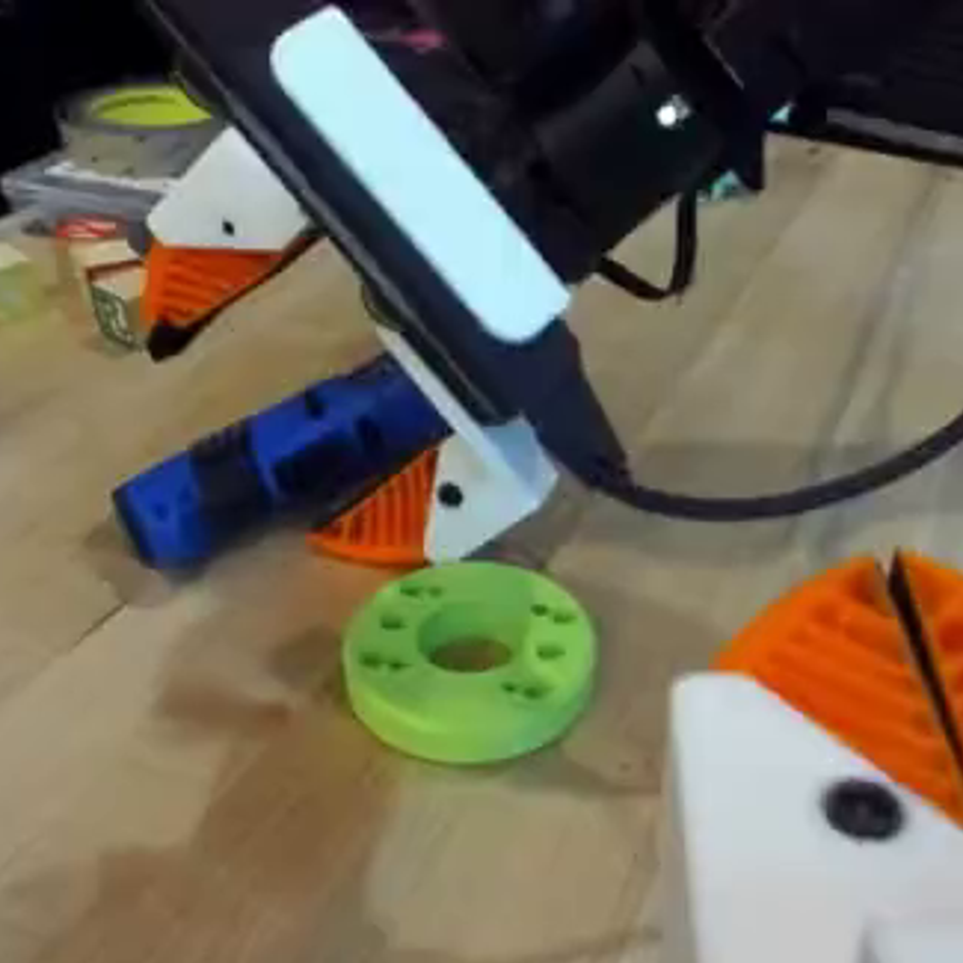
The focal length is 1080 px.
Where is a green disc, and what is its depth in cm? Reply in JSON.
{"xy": [469, 650], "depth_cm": 39.7}
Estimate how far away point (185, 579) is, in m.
0.422
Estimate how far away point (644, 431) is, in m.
0.534
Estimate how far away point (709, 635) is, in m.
0.419
